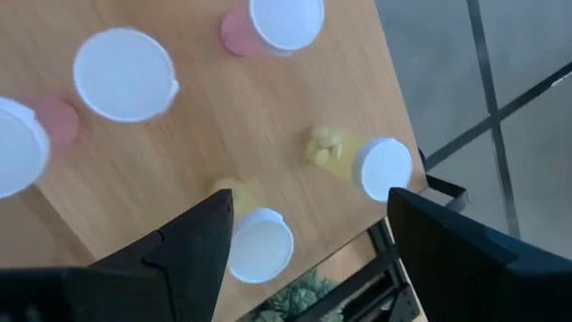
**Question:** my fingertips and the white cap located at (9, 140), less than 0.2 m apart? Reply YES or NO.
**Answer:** YES.

